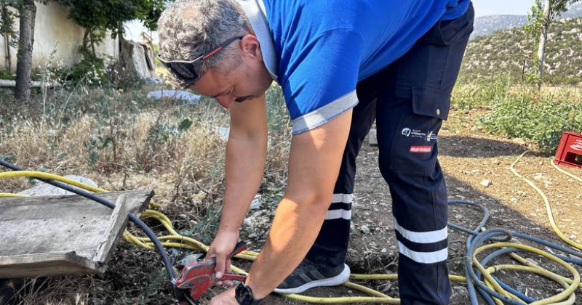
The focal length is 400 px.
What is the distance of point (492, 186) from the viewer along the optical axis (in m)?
3.51

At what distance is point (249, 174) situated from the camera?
1.59 m

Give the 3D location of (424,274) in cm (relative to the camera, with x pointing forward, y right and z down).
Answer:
(150, 51, 47)

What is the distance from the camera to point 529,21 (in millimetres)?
13648

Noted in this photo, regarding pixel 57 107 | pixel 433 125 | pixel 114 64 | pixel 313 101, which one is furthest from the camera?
pixel 114 64

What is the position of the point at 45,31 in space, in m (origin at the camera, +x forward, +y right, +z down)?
(8.98, -5.56, -2.74)

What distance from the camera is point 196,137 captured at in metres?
3.40

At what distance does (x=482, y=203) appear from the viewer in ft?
10.2

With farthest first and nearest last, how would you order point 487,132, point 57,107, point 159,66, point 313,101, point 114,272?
point 159,66 → point 487,132 → point 57,107 → point 114,272 → point 313,101

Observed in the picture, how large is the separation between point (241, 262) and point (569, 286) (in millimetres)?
1645

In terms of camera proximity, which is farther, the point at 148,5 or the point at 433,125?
the point at 148,5

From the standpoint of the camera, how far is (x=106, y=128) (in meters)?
3.79

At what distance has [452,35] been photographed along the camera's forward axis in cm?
142

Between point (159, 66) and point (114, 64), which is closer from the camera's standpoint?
point (114, 64)

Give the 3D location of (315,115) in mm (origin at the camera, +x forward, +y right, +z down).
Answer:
(1021, 63, -95)

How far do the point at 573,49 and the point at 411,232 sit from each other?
121 ft

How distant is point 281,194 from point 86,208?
133cm

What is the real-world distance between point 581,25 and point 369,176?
38196 millimetres

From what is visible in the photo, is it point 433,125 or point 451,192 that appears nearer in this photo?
point 433,125

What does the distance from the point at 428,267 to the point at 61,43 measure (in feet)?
35.3

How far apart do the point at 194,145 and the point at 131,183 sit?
0.65 metres

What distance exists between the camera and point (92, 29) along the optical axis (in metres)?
10.6

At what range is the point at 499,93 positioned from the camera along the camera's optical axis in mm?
6926
